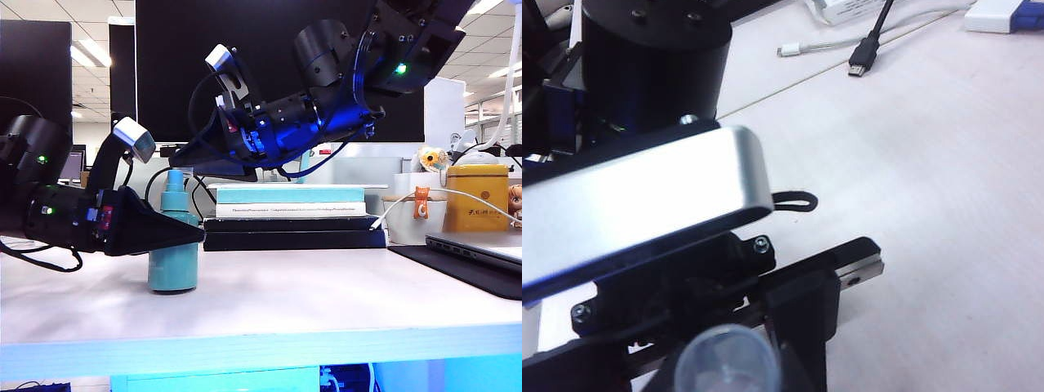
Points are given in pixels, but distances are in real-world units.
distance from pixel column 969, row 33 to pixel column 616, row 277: 0.363 metres
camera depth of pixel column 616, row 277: 0.161 metres
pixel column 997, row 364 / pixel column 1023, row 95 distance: 0.200 metres
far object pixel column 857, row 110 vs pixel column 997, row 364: Pixel column 857, row 110
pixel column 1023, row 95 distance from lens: 0.313 metres
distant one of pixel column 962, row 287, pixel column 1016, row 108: Pixel column 1016, row 108
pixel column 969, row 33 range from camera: 0.385 metres
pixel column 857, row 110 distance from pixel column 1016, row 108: 0.114 metres
